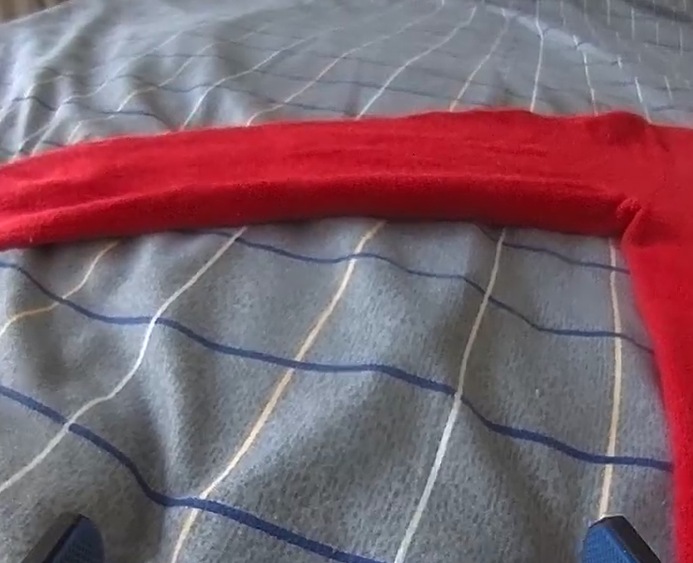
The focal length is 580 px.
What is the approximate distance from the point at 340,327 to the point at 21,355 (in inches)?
3.96

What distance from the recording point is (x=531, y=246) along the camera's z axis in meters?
0.224

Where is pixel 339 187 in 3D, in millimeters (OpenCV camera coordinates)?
(-3, -37, 222)

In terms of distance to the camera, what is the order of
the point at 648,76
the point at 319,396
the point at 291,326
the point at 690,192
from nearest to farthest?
the point at 319,396 < the point at 291,326 < the point at 690,192 < the point at 648,76

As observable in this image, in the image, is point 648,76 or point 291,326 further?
point 648,76

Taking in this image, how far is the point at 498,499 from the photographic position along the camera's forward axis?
0.127 meters

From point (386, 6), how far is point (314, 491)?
0.718 m

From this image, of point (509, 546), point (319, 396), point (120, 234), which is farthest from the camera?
point (120, 234)

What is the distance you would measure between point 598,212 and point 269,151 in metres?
0.151

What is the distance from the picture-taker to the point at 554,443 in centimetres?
14.1

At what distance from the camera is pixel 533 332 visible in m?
0.179

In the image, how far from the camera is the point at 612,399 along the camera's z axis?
0.156m

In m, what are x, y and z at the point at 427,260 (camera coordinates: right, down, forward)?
(0.029, -0.008, 0.205)

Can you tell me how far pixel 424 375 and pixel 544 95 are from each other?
318 millimetres

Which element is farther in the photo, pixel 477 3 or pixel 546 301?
pixel 477 3

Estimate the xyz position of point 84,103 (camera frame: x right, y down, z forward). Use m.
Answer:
(-0.170, -0.122, 0.341)

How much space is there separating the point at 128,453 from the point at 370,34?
48.5cm

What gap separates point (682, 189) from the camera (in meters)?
0.284

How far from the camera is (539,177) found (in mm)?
241

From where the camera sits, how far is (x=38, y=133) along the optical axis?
314mm

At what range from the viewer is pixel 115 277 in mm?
197

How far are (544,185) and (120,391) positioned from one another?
186mm
